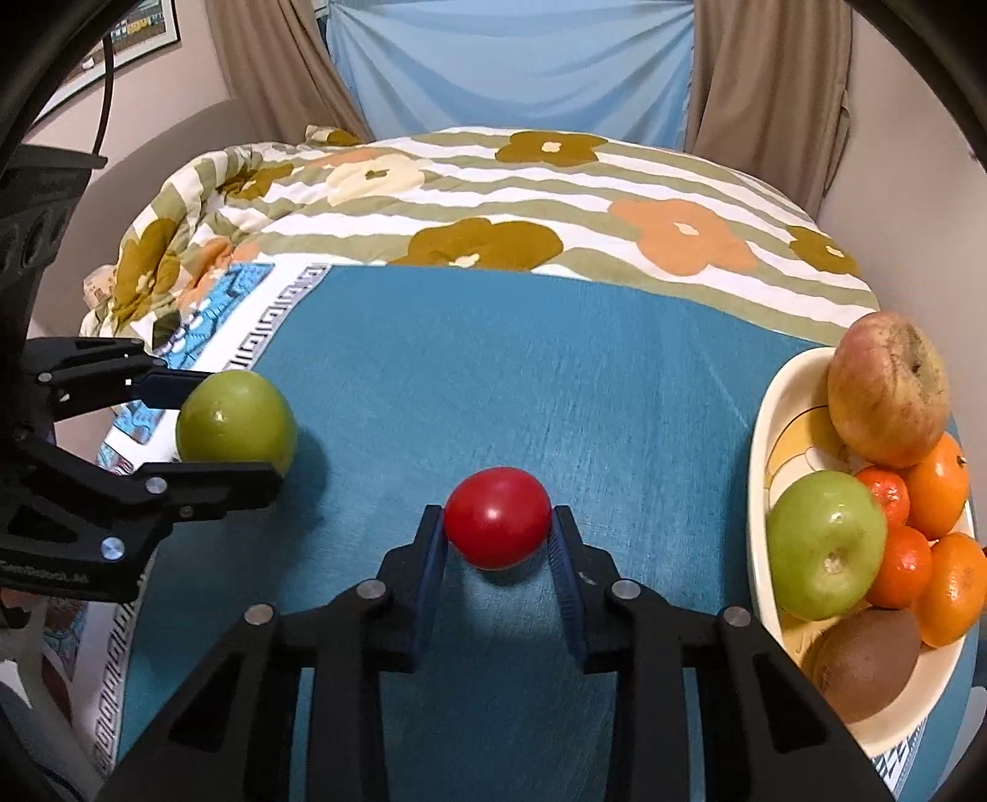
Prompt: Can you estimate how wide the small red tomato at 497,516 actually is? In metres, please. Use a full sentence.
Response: The small red tomato at 497,516 is roughly 0.03 m across.

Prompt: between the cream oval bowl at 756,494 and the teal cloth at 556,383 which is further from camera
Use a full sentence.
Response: Measured from the camera, the farther of the cream oval bowl at 756,494 and the teal cloth at 556,383 is the teal cloth.

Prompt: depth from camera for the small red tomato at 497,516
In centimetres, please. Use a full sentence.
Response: From where the picture was taken, the small red tomato at 497,516 is about 11 cm away.

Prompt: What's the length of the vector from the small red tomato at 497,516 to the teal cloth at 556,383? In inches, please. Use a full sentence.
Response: The direct distance between the small red tomato at 497,516 and the teal cloth at 556,383 works out to 3 in.

